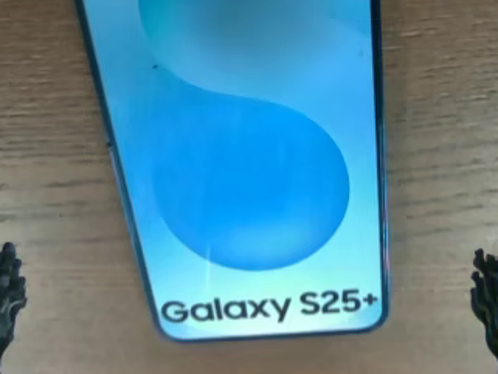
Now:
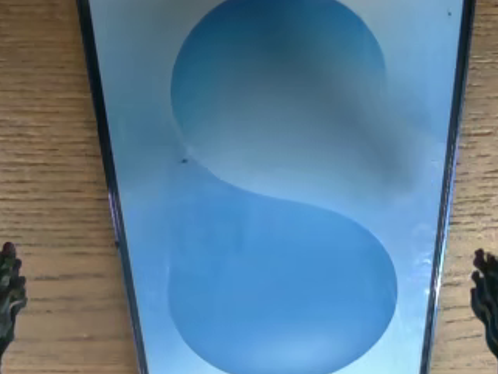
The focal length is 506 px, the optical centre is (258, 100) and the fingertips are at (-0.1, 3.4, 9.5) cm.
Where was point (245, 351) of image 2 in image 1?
[226, 242]
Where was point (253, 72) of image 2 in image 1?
out of view
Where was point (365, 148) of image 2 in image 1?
[302, 45]
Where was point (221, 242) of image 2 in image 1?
[194, 140]
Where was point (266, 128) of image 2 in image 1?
[219, 32]
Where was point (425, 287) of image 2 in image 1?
[372, 174]
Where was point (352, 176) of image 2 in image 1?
[295, 71]
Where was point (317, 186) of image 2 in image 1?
[267, 82]
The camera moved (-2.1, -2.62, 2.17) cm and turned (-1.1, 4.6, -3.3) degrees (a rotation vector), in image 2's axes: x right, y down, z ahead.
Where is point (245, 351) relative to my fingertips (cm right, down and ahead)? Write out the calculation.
In image 1: (226, 242)
Lens distortion: small
Corrected for the turn = (226, 242) rotated by (1.1, -4.6, 3.3) degrees = (177, 230)
Shift in y = 230 - 351 = -121 px
Pixels from centre = 230 - 100 = 130 px
Depth = (focal length * move down - pixels from centre * move ahead) / shift = (506 * (-2.62) - 130 * 2.17) / (-121) = (-1325.72 - 282.1) / (-121) = -1607.82 / (-121) = 13.3 cm
Right of the camera = (x - centre x) * depth / focal length = (245 - 258) * 13.3 / 506 = -0.3 cm
Down from the camera = (y - centre y) * depth / focal length = (351 - 100) * 13.3 / 506 = 6.6 cm
From the fingertips = (right, down, depth) - fingertips = (-0.3, 6.6, 13.3) - (-0.1, 3.4, 9.5) = (-0.2, 3.2, 3.8) cm
Would the fingertips close on that exact spot? no
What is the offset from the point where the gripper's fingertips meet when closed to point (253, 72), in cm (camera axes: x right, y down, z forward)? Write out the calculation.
In image 1: out of view, so can't triangulate
Depth ~ 10.1 cm
Right of the camera = (x - centre x) * depth / focal length = (253 - 258) * 10.1 / 506 = -0.1 cm
Down from the camera = (y - centre y) * depth / focal length = (72 - 100) * 10.1 / 506 = -0.6 cm
From the fingertips = (right, down, depth) - fingertips = (-0.1, -0.6, 10.1) - (-0.1, 3.4, 9.5) = (0.0, -4.0, 0.6) cm
Would the fingertips close on that exact spot? no
